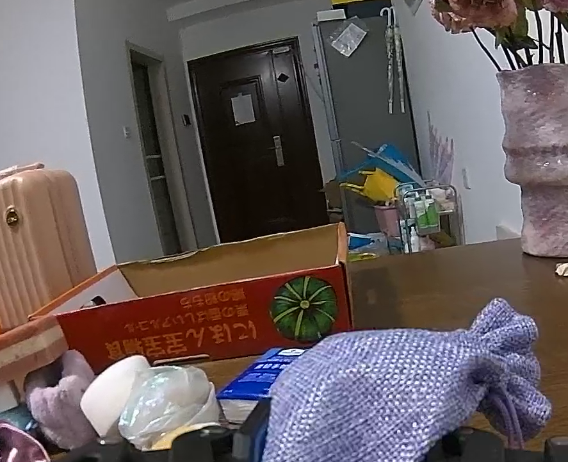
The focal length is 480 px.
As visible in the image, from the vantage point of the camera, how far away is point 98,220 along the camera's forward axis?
2921mm

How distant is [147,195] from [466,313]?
3494 mm

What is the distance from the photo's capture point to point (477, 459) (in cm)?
7.7

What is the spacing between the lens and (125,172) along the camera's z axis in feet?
10.85

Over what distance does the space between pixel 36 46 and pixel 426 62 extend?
2470 millimetres

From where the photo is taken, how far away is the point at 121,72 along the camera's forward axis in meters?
3.41

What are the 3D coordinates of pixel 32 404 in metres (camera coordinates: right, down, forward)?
(-0.187, 0.118, 0.298)

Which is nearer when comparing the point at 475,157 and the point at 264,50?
the point at 475,157

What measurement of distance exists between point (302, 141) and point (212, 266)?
14.535 ft

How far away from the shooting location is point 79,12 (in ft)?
9.05

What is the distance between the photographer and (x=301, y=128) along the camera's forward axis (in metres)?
4.94

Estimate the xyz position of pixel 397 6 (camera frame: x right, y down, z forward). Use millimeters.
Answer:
(670, -1443, 2733)

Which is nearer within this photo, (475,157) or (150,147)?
(475,157)

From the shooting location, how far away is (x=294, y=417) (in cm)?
9.9

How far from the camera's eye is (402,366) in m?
0.11

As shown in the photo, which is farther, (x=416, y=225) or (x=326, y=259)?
(x=416, y=225)

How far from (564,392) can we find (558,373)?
0.03 metres

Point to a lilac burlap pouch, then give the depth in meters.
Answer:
(388, 405), 0.100 meters
